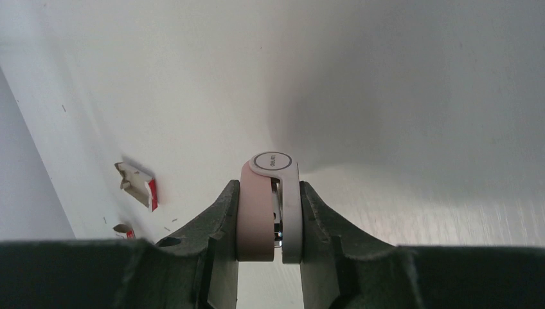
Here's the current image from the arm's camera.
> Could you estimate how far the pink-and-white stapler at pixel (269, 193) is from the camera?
Its depth is about 0.124 metres.
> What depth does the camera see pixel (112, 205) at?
Pixel (112, 205) sits about 0.430 metres away.
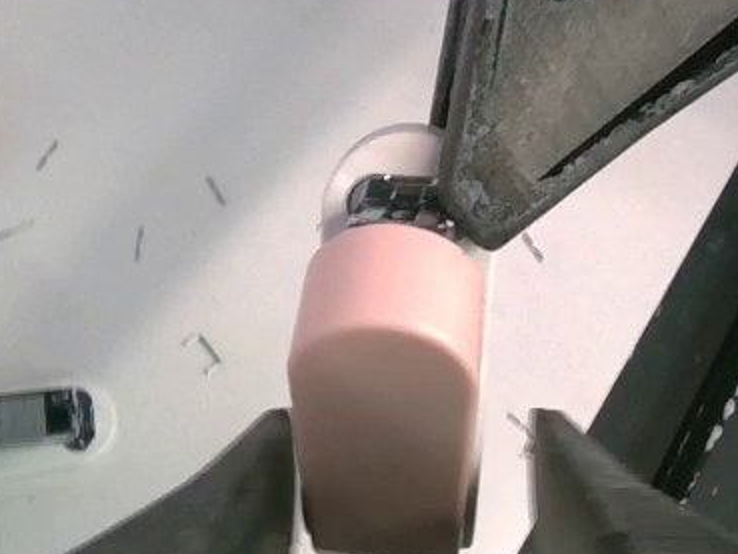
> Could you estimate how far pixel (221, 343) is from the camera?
Its depth is about 0.292 metres.
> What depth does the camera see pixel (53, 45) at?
Pixel (53, 45) sits about 0.330 metres away.
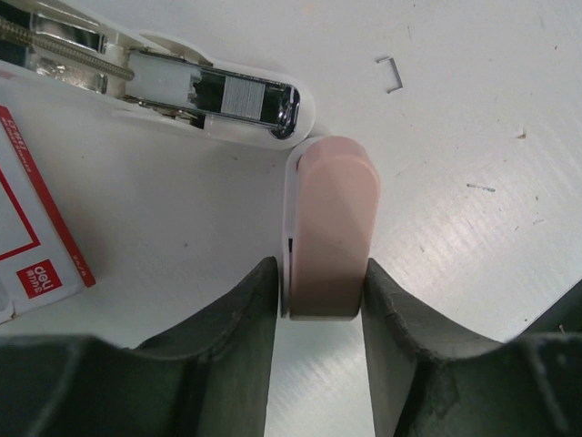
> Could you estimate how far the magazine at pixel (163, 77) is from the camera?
Its depth is about 0.127 metres.
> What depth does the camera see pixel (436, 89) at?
Pixel (436, 89) sits about 0.152 metres away.
